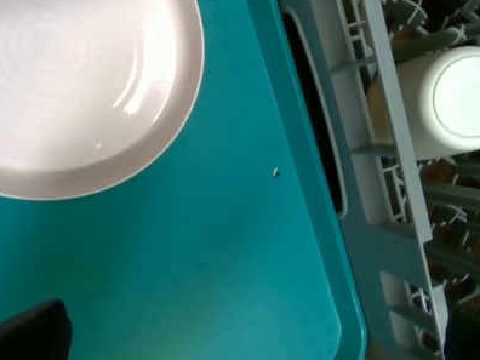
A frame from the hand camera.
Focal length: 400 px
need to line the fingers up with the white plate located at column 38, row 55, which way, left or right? Left
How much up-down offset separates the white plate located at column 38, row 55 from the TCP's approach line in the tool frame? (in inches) 1.4 in up
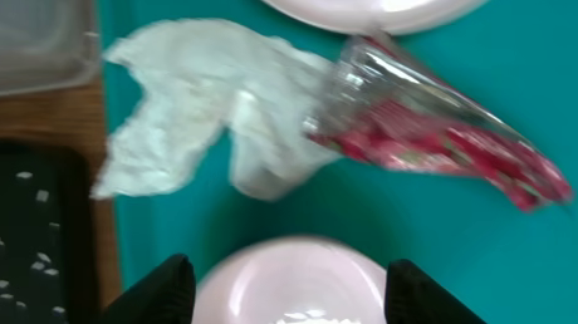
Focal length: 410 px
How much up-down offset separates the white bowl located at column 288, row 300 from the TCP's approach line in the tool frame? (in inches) 4.7 in down
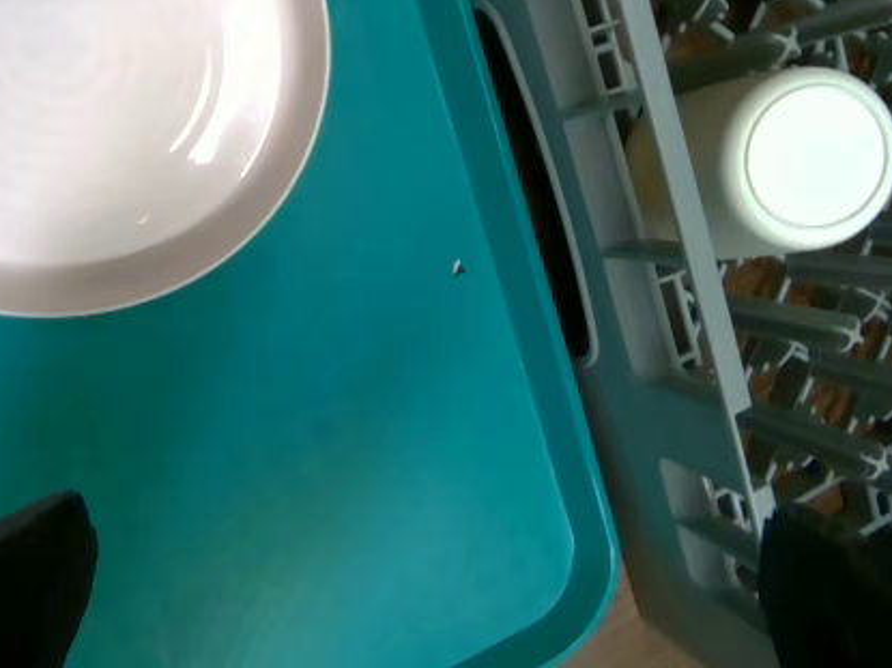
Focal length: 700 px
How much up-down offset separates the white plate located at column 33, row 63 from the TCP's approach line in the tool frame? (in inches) 1.4 in up
